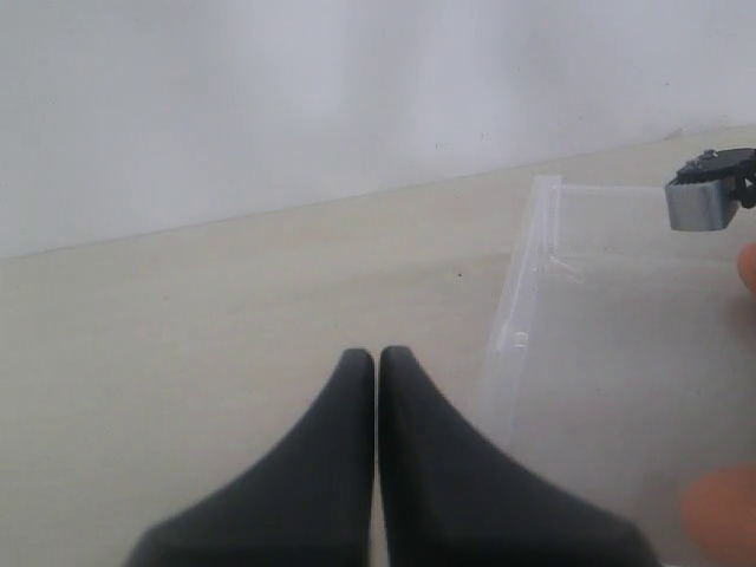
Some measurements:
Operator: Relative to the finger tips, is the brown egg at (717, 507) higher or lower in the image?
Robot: Lower
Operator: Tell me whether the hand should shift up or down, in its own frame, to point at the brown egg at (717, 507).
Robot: Down
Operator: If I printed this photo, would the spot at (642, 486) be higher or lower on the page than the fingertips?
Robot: Lower
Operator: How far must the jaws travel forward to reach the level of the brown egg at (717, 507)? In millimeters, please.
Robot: Roughly 84 mm
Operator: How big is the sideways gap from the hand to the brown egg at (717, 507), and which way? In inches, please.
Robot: Right 5.3 in
